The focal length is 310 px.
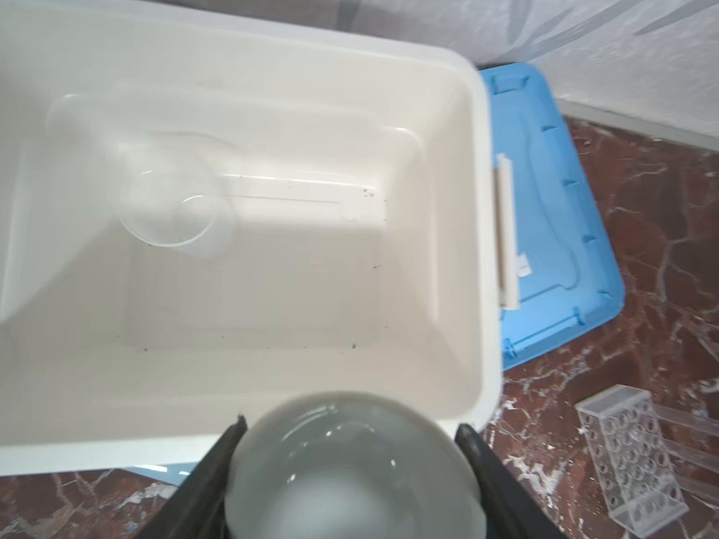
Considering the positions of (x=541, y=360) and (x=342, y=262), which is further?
(x=541, y=360)

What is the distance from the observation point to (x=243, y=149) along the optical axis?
297 millimetres

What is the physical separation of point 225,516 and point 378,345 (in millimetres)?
280

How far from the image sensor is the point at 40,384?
0.20m

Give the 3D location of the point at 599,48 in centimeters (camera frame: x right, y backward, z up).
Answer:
(29.9, -38.8, 25.8)

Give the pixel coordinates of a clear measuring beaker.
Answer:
(171, 208)

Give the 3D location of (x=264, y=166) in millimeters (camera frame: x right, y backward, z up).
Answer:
(-104, -332, 105)

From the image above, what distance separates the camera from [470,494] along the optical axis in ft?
0.26

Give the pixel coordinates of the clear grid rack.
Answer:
(631, 462)

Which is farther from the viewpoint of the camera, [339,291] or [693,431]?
[693,431]

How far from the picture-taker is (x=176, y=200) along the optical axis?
0.33 metres

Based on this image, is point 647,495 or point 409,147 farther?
point 647,495

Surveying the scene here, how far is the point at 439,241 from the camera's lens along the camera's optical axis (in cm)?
24.6

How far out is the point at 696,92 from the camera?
44.2 centimetres

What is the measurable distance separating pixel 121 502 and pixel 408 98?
0.43 meters

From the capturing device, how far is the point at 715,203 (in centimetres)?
48.0

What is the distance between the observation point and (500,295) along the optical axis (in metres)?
0.20

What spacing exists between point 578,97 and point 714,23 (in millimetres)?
135

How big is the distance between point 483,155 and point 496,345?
11.7cm

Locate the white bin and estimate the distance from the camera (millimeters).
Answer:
(482, 232), 201 millimeters

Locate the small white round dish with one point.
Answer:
(354, 468)
